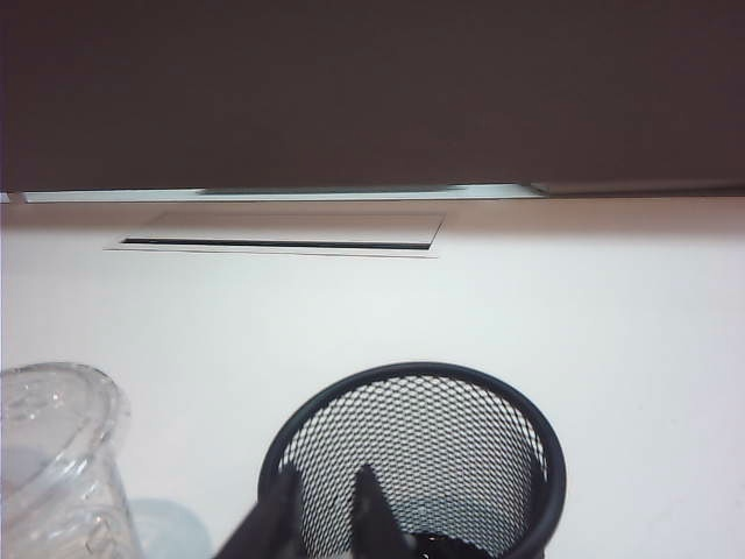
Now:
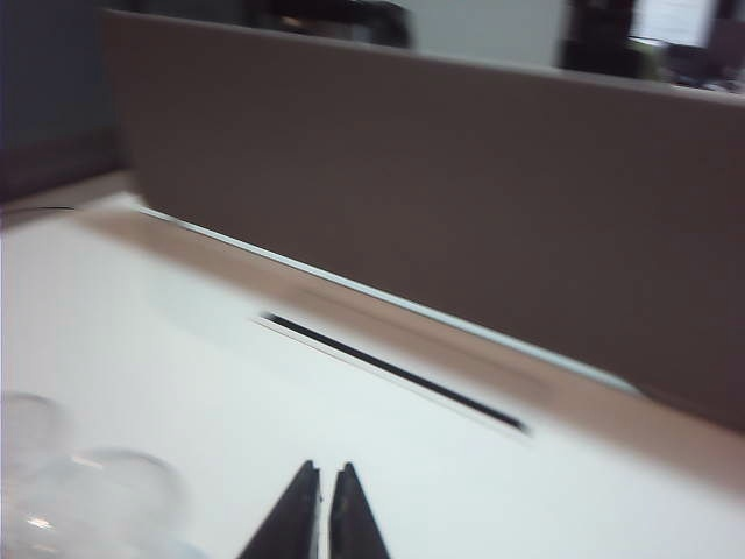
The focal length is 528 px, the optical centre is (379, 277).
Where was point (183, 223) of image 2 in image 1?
[19, 195]
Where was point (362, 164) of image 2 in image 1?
[181, 35]
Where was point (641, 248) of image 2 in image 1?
[493, 21]
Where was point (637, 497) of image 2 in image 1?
[560, 263]
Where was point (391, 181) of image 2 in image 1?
[219, 43]
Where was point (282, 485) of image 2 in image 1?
[159, 362]
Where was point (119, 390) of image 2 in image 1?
out of view
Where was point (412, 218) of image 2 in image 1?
[256, 81]
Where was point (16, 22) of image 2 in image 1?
out of view
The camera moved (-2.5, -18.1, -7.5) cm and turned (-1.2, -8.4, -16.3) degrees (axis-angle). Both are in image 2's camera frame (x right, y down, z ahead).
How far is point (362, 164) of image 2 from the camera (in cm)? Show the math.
Same point in image 1: (181, 35)
Lens distortion: small
Corrected for the turn = (181, 35) rotated by (1.2, 8.4, 16.3) degrees = (337, -4)
Disparity in y = -4 - 164 = -168 px
Pixels from centre = -4 - 277 = -281 px
Depth = (focal length * move down - pixels from centre * move ahead) / disparity = (528 * (-18.1) - (-281) * (-7.5)) / (-168) = (-9556.8 - 2107.5) / (-168) = -11664.3 / (-168) = 69.4 cm
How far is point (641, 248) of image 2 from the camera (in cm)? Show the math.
Same point in image 1: (493, 21)
Lens distortion: small
Corrected for the turn = (493, 21) rotated by (1.2, 8.4, 16.3) degrees = (653, 49)
Disparity in y = 49 - 248 = -199 px
Pixels from centre = 49 - 277 = -228 px
Depth = (focal length * move down - pixels from centre * move ahead) / disparity = (528 * (-18.1) - (-228) * (-7.5)) / (-199) = (-9556.8 - 1710) / (-199) = -11266.8 / (-199) = 56.6 cm
